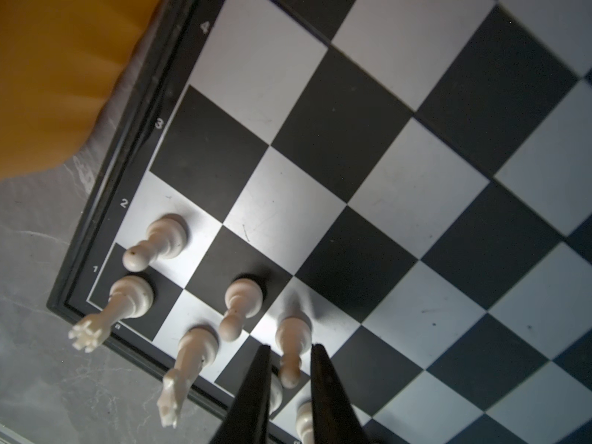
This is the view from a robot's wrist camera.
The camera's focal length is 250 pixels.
(1) Give me the range from the camera to the surface at (557,207).
A: 0.031 m B: 0.091 m C: 0.018 m D: 0.053 m
Solution: B: 0.091 m
(2) What distance separates the white pawn located at (293,334) from the camera?
A: 0.192 m B: 0.103 m
Solution: B: 0.103 m
(3) The white pawn located at (293,334) to the surface at (509,189), how far?
A: 0.095 m B: 0.153 m
Solution: A: 0.095 m
